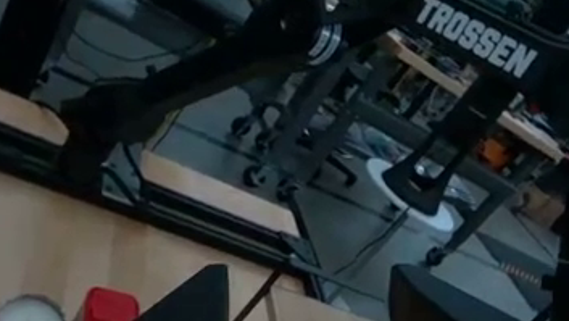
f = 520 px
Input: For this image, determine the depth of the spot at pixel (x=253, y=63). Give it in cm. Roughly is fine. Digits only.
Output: 49
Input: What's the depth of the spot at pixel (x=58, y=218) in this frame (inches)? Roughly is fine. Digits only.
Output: 24
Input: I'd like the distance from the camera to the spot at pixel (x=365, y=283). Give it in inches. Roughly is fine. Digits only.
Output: 103
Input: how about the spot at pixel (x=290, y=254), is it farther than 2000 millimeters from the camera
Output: no
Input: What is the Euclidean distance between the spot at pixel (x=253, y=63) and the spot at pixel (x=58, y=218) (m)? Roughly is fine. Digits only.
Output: 0.31
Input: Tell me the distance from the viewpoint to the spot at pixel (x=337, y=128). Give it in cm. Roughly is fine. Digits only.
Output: 276
